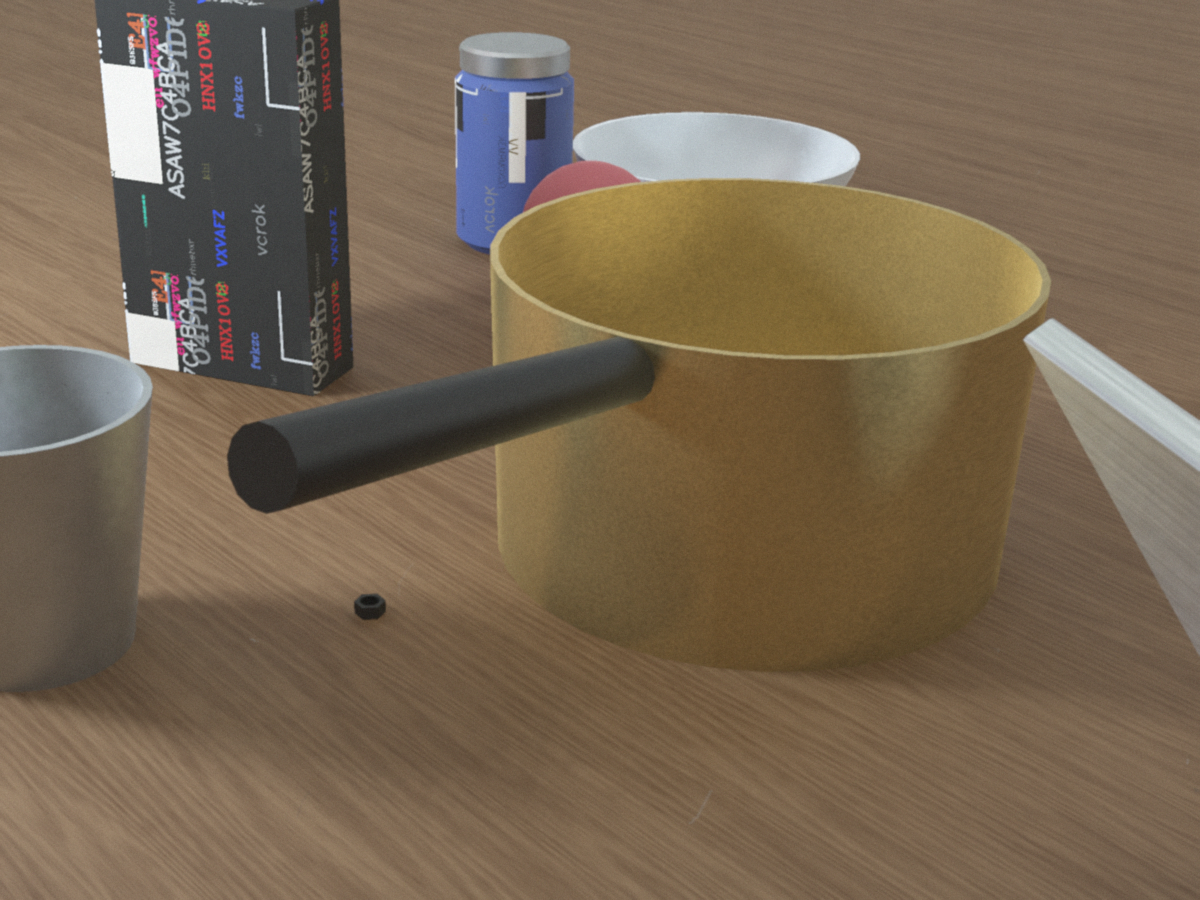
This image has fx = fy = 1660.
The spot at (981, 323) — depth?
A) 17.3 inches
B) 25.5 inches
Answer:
B
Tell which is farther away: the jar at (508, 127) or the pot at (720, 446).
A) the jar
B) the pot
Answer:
A
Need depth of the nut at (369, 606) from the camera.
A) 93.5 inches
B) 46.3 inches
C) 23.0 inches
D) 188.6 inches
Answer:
C
